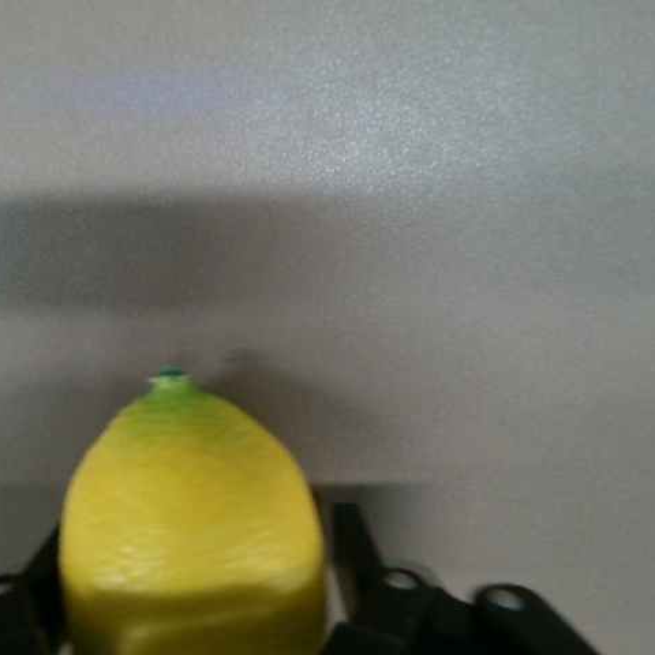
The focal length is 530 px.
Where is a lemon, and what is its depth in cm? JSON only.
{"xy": [190, 542], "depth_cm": 10.0}
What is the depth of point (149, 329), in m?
0.140
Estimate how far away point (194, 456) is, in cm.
11.1
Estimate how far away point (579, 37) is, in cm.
11.7
